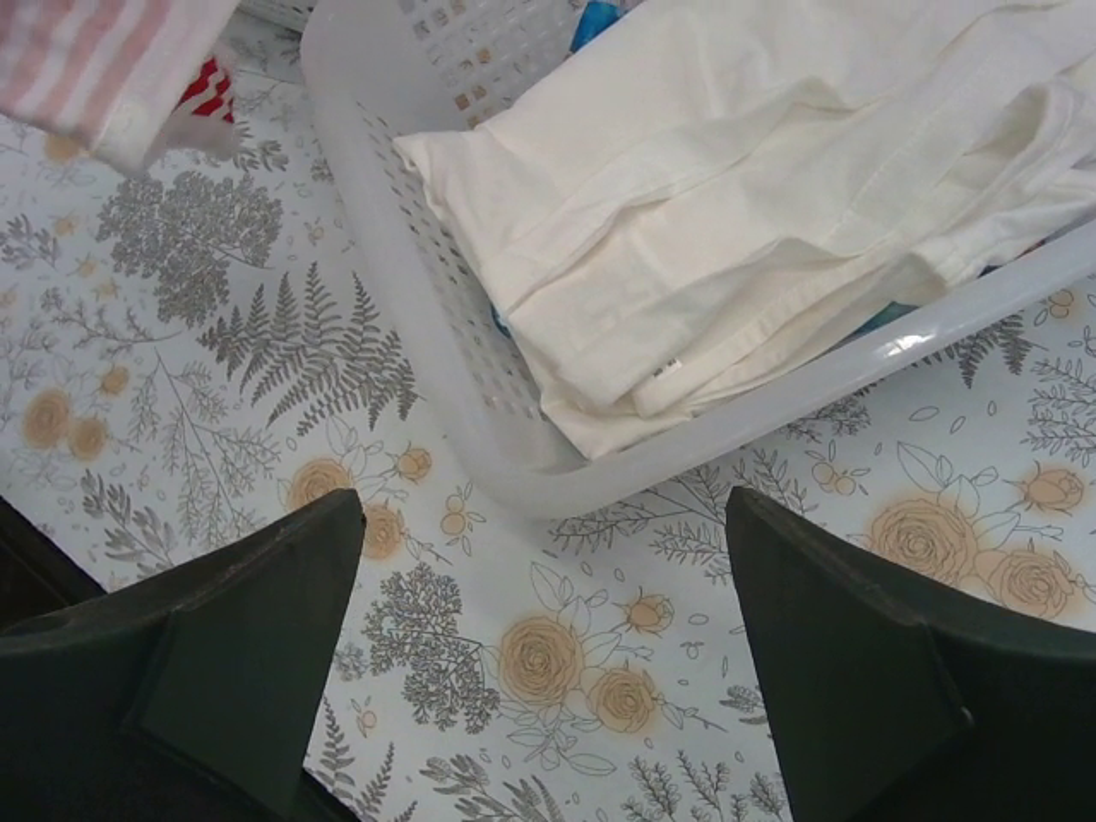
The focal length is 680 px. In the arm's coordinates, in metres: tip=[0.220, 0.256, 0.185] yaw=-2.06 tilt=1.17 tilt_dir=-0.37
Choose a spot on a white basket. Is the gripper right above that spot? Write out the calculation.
White basket: at (394, 67)
Where the gripper would land: (652, 561)
Gap right in the picture ≈ -0.102 m
Gap up in the picture ≈ 0.229 m
Picture right, in the arm's axes = (cos(yaw), sin(yaw)) = (cos(-2.06), sin(-2.06)) = (-0.470, -0.883)
Picture up, in the arm's axes = (-sin(yaw), cos(yaw)) = (0.883, -0.470)
Move = gap right · picture right + gap up · picture up = -0.102 · (-0.470, -0.883) + 0.229 · (0.883, -0.470) = (0.250, -0.018) m
Target = tip + move = (0.220, 0.256) + (0.250, -0.018) = (0.470, 0.238) m
Distance to move = √(0.250² + (-0.018)²) = 0.251 m
Lined up (within 0.02 m)? 0.251 ≥ 0.02, so no
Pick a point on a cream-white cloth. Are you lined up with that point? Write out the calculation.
Cream-white cloth: at (679, 226)
Where the gripper would land: (652, 561)
Gap right in the picture ≈ 0.026 m
Gap up in the picture ≈ 0.135 m
Picture right, in the arm's axes = (cos(yaw), sin(yaw)) = (cos(-2.06), sin(-2.06)) = (-0.470, -0.883)
Picture up, in the arm's axes = (-sin(yaw), cos(yaw)) = (0.883, -0.470)
Move = gap right · picture right + gap up · picture up = 0.026 · (-0.470, -0.883) + 0.135 · (0.883, -0.470) = (0.107, -0.086) m
Target = tip + move = (0.220, 0.256) + (0.107, -0.086) = (0.327, 0.170) m
Distance to move = √(0.107² + (-0.086)²) = 0.137 m
Lined up (within 0.02 m)? 0.137 ≥ 0.02, so no
